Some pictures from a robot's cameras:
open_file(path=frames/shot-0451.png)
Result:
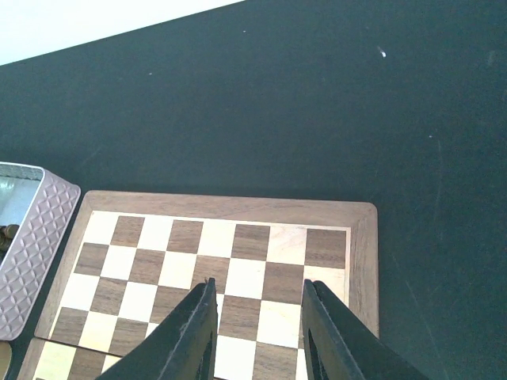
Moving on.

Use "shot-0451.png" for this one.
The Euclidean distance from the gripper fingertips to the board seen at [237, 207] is 18 cm.
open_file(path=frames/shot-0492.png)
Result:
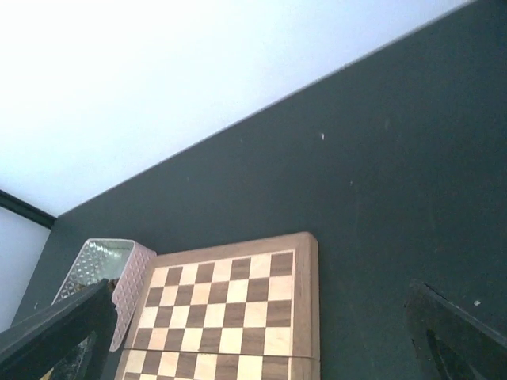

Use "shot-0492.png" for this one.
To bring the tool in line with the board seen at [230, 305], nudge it left.
